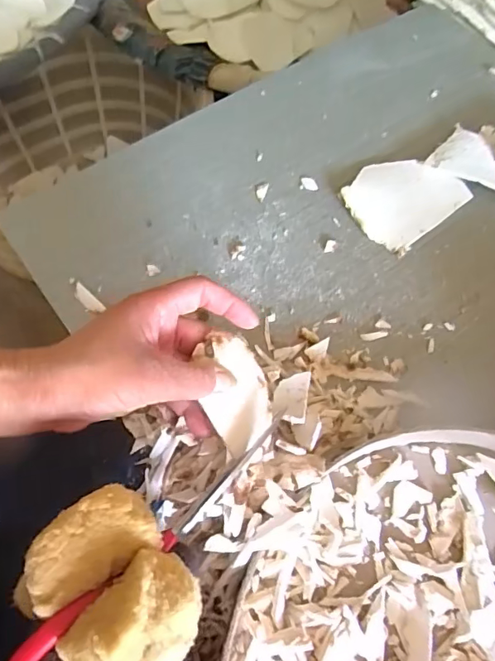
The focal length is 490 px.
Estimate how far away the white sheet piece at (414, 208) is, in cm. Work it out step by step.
Endpoints: (369, 240), (451, 174)
Physical span ≈ 10.0 cm
Apparent span = sqrt((451 - 369)^2 + (240 - 174)^2) = 105 px
Depth = focal length * physical span / apparent span = 490 * 10.0 / 105 = 46.7 cm
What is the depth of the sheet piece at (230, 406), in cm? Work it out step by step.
Endpoints: (206, 336), (260, 435)
Physical span ≈ 6.9 cm
Apparent span = sqrt((260 - 206)^2 + (435 - 336)^2) = 113 px
Depth = focal length * physical span / apparent span = 490 * 6.9 / 113 = 29.9 cm
